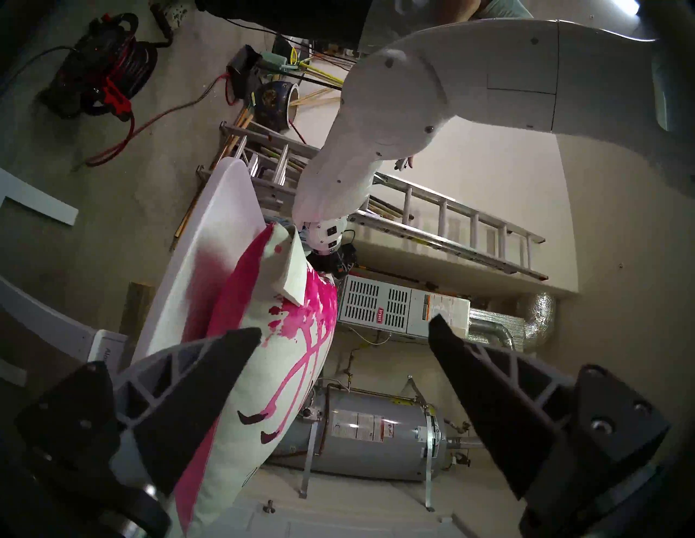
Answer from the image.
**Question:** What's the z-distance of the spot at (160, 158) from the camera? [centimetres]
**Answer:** Depth: 111.2cm.

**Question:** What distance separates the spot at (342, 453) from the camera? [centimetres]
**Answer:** Depth: 170.4cm.

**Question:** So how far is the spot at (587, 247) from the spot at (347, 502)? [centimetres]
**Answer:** Around 286.0cm, point to point.

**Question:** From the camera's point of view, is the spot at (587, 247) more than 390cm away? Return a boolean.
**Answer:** false

